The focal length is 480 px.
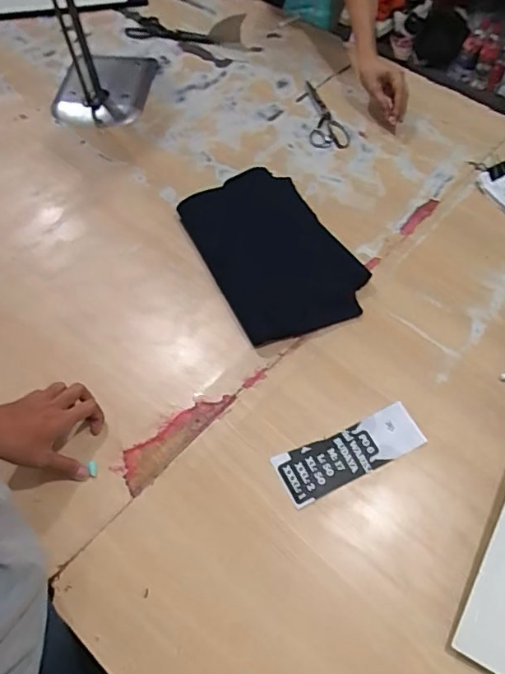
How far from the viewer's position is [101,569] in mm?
588

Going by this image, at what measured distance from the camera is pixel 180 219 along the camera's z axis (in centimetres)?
91.0

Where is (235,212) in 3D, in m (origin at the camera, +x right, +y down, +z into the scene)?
(-0.028, -0.219, 0.881)

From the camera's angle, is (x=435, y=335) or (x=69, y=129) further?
(x=69, y=129)

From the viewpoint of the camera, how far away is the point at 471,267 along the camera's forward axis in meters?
0.813

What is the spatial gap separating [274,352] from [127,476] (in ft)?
0.909

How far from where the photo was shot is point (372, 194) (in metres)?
0.913

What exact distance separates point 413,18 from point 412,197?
1.542 metres

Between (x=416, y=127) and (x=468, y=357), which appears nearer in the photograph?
(x=468, y=357)

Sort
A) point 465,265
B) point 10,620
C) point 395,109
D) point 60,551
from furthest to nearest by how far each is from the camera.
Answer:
1. point 395,109
2. point 465,265
3. point 60,551
4. point 10,620

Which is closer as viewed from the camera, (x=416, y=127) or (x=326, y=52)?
(x=416, y=127)

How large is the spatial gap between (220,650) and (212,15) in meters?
1.433

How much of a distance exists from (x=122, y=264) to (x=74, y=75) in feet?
1.639

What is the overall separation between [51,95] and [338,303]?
2.701 ft

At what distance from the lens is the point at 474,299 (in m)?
0.787

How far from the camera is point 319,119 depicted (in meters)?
1.049

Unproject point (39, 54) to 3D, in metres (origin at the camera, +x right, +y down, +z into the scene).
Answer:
(-0.510, -0.677, 1.246)

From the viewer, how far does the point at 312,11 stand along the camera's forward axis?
2.410 meters

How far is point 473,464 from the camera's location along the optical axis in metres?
0.638

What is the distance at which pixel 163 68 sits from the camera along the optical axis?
1.194m

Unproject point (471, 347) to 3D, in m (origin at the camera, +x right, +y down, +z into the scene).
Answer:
(0.345, 0.018, 0.740)

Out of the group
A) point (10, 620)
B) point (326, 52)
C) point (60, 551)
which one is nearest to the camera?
point (10, 620)

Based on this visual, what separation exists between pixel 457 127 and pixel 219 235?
61.8 centimetres
